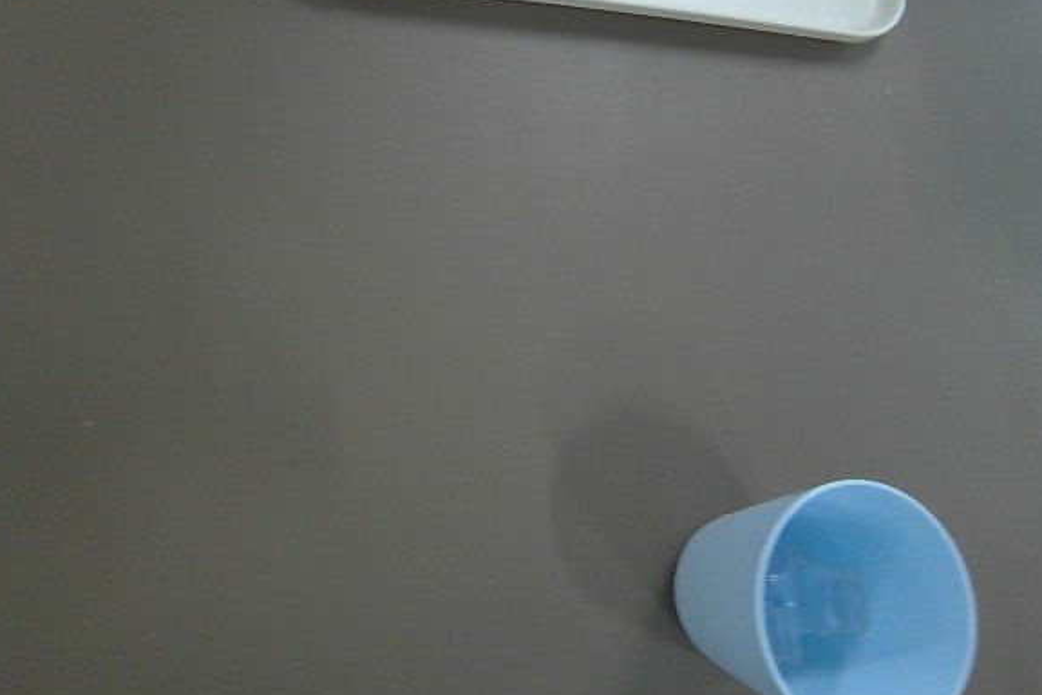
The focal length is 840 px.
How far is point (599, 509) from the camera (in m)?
0.322
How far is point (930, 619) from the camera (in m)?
0.275
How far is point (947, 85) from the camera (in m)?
0.430
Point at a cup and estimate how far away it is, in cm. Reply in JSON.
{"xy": [827, 594], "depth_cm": 31.3}
